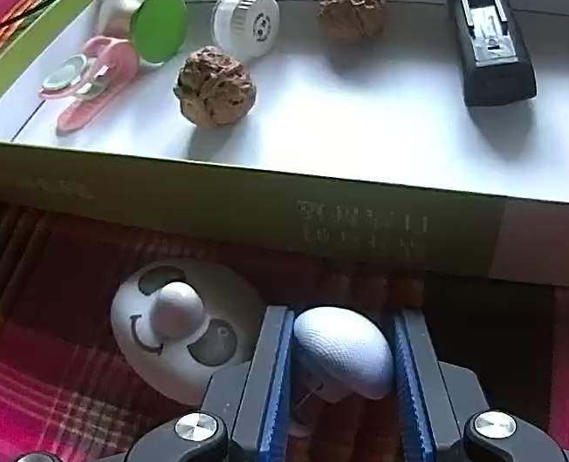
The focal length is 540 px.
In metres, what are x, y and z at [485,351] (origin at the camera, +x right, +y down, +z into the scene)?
(0.051, 0.032, 0.129)

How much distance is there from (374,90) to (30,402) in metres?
0.162

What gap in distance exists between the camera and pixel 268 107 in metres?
0.201

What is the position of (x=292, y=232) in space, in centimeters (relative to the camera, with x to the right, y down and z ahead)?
(0.2, 0.0, 14.7)

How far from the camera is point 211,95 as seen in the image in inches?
6.95

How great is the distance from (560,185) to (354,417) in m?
0.096

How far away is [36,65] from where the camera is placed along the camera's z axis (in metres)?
0.224

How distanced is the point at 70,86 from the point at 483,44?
6.37 inches

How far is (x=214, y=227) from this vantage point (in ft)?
0.521

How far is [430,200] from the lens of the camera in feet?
0.394

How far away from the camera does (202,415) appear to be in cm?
8.6

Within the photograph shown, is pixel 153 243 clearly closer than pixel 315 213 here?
No

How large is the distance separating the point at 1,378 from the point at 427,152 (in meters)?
0.159

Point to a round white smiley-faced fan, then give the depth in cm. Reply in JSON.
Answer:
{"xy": [176, 333], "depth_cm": 12.6}

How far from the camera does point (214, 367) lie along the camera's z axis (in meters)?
0.124

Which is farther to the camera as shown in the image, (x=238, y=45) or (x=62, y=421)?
(x=238, y=45)

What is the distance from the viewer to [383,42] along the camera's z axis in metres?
0.214

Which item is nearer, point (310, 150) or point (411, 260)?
point (411, 260)
